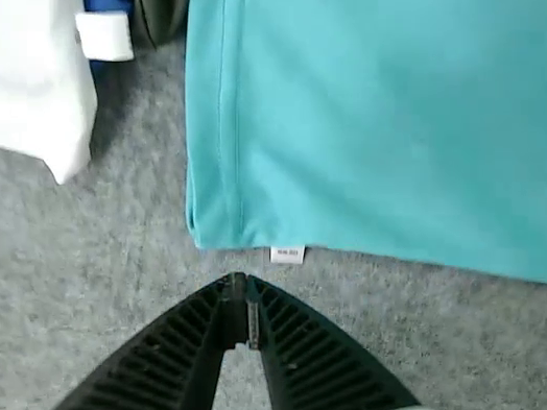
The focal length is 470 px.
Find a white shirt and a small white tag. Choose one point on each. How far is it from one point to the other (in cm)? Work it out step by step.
White shirt: pixel (6, 70), depth ≈ 15.8 cm
Small white tag: pixel (285, 255), depth ≈ 20.5 cm
Offset across the image ≈ 11.6 cm
Depth offset = 20.5 - 15.8 = 4.7 cm
Distance = √(offset across the image² + depth offset²) = √(11.6² + 4.7²) = 12.5 cm
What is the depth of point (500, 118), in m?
0.185
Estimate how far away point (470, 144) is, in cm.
18.8
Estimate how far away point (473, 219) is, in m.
0.198
